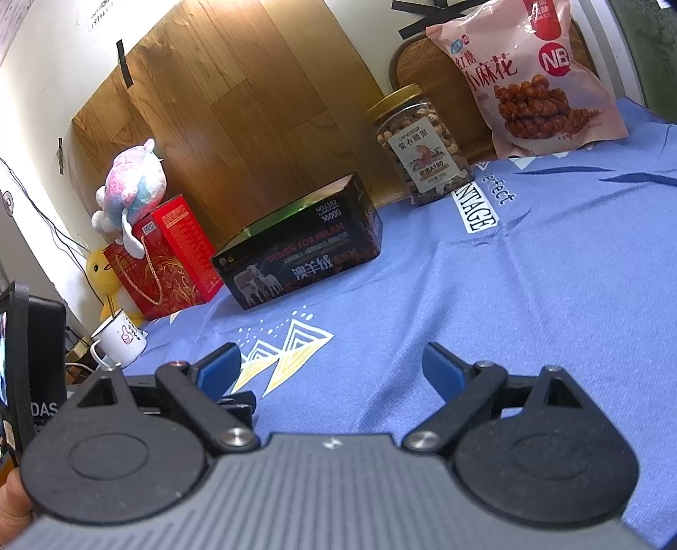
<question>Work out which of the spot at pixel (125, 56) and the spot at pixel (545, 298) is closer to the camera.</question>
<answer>The spot at pixel (545, 298)</answer>
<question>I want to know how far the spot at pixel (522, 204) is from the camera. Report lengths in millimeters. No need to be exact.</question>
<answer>246 millimeters</answer>
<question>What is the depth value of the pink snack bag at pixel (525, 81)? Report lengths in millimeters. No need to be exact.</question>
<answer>266 millimeters</answer>
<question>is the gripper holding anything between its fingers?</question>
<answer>no, there's nothing between its fingers.</answer>
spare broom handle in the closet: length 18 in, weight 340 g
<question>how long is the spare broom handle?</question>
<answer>18 in</answer>
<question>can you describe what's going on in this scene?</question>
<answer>a dark gripper with two fingers reaches over a table covered in a blue cloth. along the back there are a dark box, a jar with a gold lid, a pink snack bag, a red box with a plush toy on top and a white mug. behind them are wooden boards leaning against a pale wall.</answer>
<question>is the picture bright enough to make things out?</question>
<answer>yes, it's well lit and most things are easy to make out.</answer>
